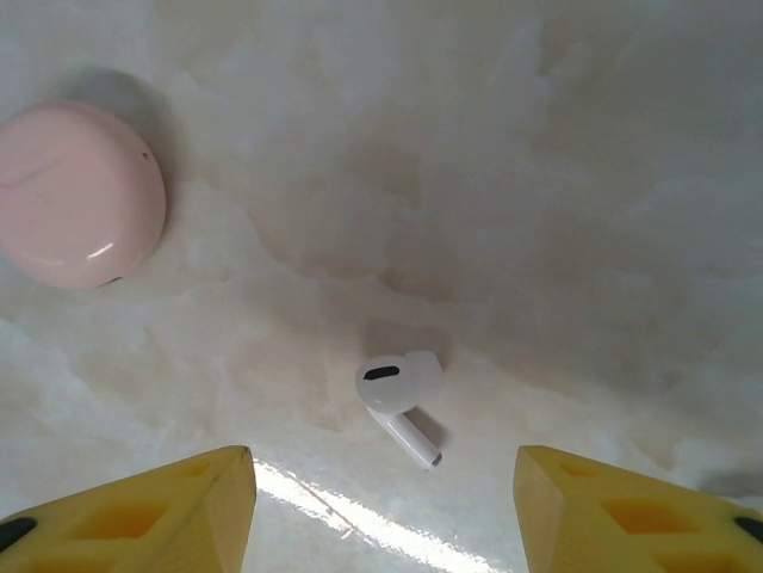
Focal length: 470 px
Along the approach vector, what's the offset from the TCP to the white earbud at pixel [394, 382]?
0.024 m from the fingertips.
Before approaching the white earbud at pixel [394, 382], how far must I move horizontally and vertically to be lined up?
0.002 m right and 0.003 m up.
